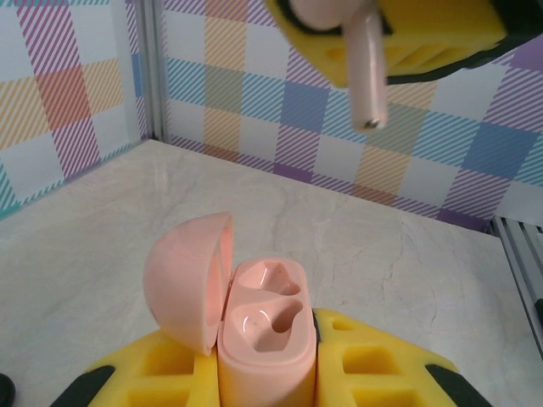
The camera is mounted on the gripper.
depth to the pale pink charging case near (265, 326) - 0.072 m
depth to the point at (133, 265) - 0.425 m
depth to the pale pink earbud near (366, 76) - 0.055 m
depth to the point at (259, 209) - 0.558 m
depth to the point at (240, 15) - 0.614 m
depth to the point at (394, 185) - 0.664 m
